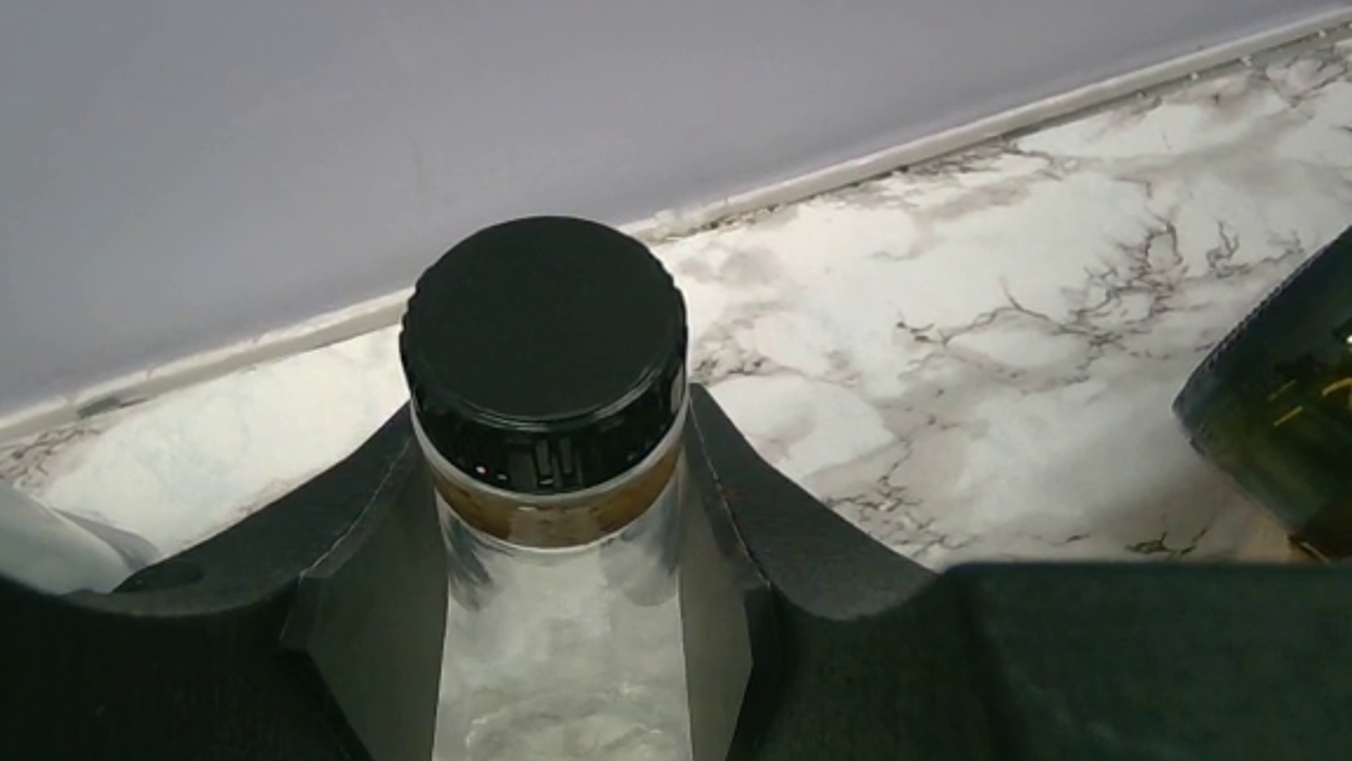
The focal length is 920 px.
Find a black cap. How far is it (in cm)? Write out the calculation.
Position in the image: (541, 346)
Edges: (411, 389), (684, 321)
Size in pixels = √((684 − 411)² + (389 − 321)²) = 281 px
Actual size ≈ 3.0 cm
Depth = focal length × actual size ÷ size in pixels = 920 × 3.0 ÷ 281 = 9.8 cm
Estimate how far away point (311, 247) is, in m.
0.384
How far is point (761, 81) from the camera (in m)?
0.407
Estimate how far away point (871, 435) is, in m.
0.365
